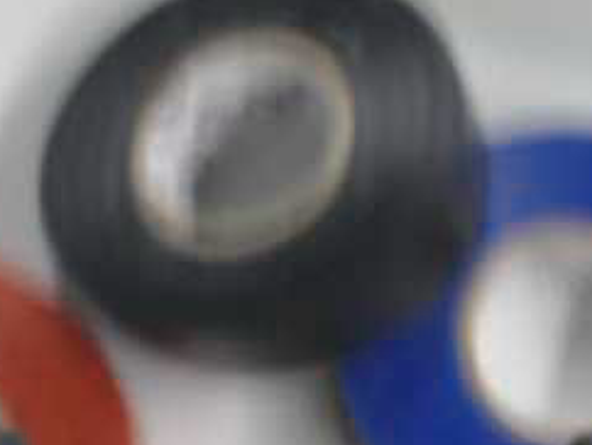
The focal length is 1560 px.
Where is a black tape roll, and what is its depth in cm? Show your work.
Location: (370, 216)
Endpoints: (45, 163), (480, 163)
Span in the image = 480 − 45 = 435 px
Physical span ≈ 6.8 cm
Depth = focal length × physical span / span in the image = 1560 × 6.8 / 435 = 24.4 cm
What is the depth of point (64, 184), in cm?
24.4
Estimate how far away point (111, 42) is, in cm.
25.1
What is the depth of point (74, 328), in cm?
24.4
